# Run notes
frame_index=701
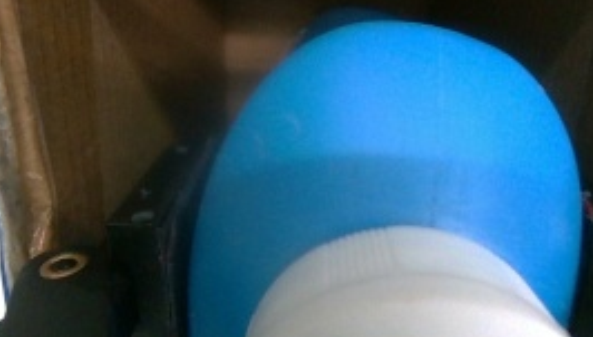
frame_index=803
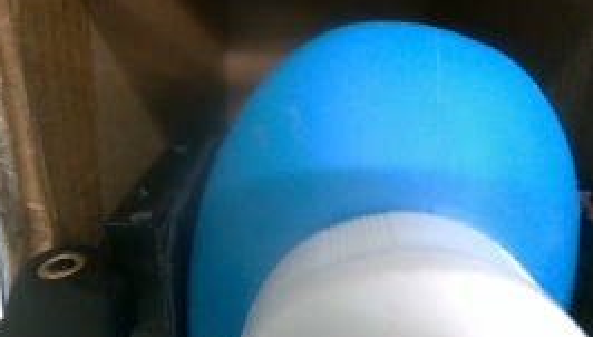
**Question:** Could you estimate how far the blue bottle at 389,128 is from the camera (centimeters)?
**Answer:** ~6.9 cm

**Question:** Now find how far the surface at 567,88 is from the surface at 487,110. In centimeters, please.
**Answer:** ~3.7 cm

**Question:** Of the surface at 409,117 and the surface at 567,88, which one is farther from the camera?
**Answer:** The surface at 567,88

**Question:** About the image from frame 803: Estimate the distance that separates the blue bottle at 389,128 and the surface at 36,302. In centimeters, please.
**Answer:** ~5.1 cm

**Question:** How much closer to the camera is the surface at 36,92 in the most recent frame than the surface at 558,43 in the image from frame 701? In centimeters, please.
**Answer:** 4.4 cm

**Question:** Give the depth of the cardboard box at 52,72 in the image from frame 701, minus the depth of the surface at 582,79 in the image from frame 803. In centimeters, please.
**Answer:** -3.2 cm

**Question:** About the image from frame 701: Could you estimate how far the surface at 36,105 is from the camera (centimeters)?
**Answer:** ~6.7 cm

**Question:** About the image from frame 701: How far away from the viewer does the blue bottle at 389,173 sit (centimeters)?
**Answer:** ~6.8 cm

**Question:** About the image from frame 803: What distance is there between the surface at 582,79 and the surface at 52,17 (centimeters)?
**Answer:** ~10.3 cm

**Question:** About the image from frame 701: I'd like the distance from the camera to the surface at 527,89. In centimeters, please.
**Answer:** ~7.4 cm

